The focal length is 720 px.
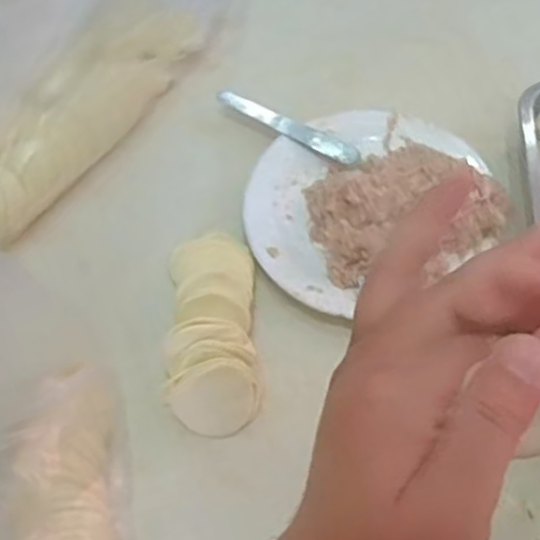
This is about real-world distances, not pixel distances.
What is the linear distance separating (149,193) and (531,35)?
1.410 ft

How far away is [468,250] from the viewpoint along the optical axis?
0.617 meters

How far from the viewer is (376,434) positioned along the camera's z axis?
8.63 inches

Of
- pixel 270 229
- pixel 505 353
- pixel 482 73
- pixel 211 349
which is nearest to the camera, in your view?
pixel 505 353

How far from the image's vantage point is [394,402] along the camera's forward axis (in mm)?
222

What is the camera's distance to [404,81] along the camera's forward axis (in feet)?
2.523

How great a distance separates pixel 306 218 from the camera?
65.4cm

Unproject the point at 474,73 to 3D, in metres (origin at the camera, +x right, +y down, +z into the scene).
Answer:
(0.212, -0.205, 0.749)

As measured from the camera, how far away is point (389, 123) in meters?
0.693

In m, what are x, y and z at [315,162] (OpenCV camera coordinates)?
(0.043, -0.102, 0.681)

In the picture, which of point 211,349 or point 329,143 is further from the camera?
point 329,143

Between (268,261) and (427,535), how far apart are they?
16.41 inches

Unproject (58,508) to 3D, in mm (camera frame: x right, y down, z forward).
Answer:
(-139, 157, 475)

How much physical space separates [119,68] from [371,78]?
10.51 inches

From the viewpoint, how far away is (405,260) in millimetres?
261

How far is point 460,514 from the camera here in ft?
0.695

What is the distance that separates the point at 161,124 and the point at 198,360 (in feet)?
0.870

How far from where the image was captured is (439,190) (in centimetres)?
26.3

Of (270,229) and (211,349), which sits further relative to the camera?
(270,229)

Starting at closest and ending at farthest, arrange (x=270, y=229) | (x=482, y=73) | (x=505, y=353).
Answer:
(x=505, y=353) < (x=270, y=229) < (x=482, y=73)

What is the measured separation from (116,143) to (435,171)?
0.307 meters
